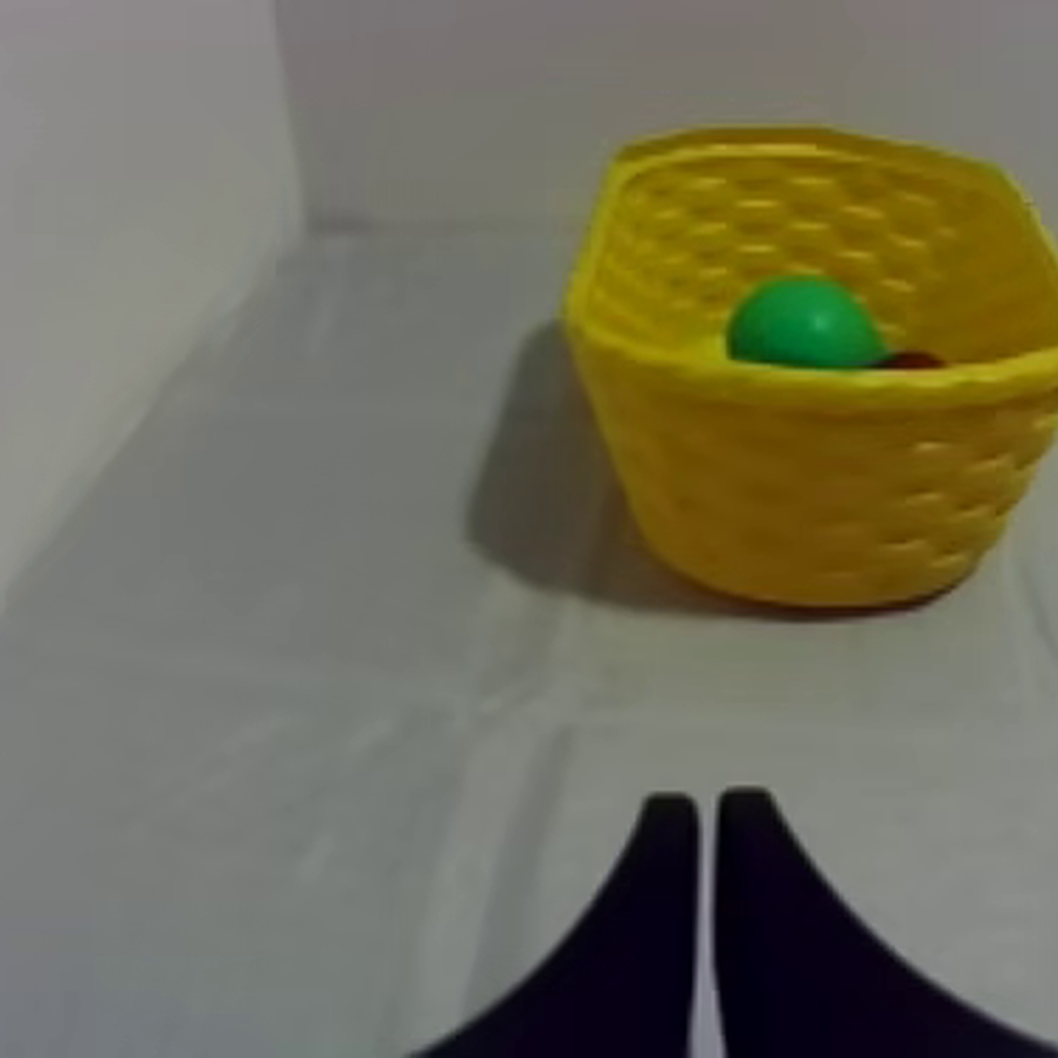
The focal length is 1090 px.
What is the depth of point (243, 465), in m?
0.482
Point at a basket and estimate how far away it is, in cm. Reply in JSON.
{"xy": [823, 482], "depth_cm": 33.2}
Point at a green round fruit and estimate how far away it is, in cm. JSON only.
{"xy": [803, 324], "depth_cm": 43.2}
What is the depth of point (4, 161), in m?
0.386
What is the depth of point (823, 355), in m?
0.428
